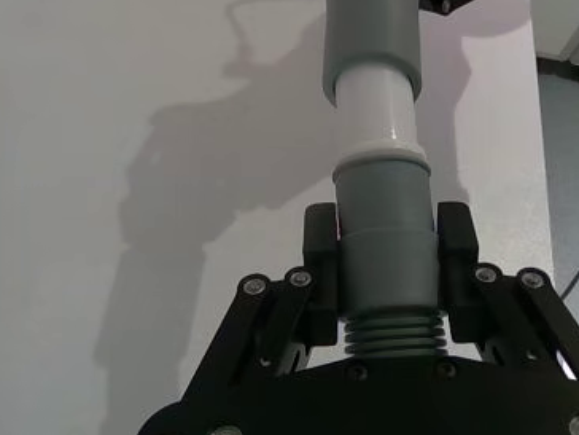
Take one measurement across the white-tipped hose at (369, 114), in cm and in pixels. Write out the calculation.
Physical size ≈ 2.2 cm
Opposite edges: (338, 116), (414, 112)
Size in pixels = √((414 - 338)² + (116 - 112)²) = 76 px
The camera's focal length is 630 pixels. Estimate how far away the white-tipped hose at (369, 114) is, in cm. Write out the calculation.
Distance = focal length × physical size / size in pixels = 630 × 2.2 / 76 = 18.2 cm
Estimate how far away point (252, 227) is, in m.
0.283
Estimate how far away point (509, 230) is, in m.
0.342
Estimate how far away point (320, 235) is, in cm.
16.4
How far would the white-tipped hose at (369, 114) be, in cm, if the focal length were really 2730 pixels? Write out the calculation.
Distance = focal length × physical size / size in pixels = 2730 × 2.2 / 76 = 79.0 cm
